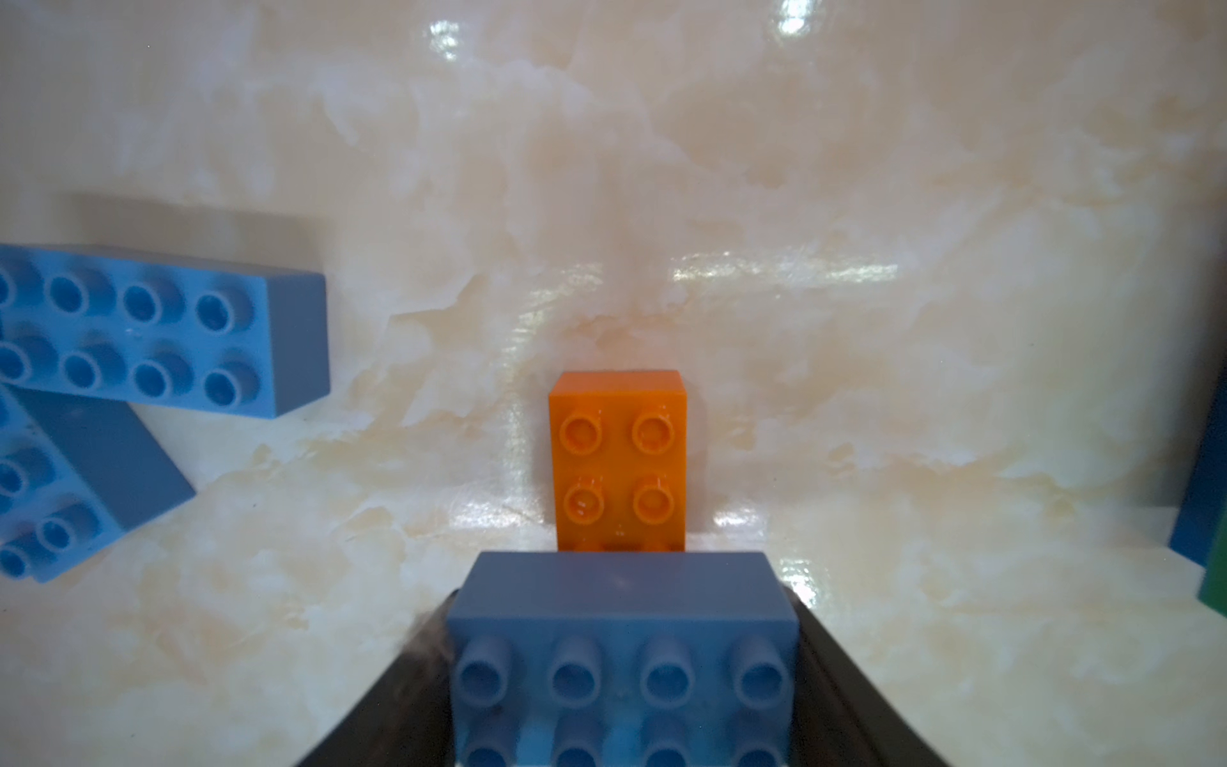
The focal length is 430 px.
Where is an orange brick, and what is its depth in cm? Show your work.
Location: (617, 458)
Edges: (552, 462), (685, 461)
Size in pixels = √((685 − 552)² + (462 − 461)²) = 133 px
True size ≈ 3.1 cm
Depth = focal length × true size / size in pixels = 430 × 3.1 / 133 = 10.0 cm
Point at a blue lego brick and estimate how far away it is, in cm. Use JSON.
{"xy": [620, 597], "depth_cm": 8.0}
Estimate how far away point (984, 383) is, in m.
0.11
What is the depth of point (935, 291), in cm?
11.0
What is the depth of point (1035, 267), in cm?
10.8
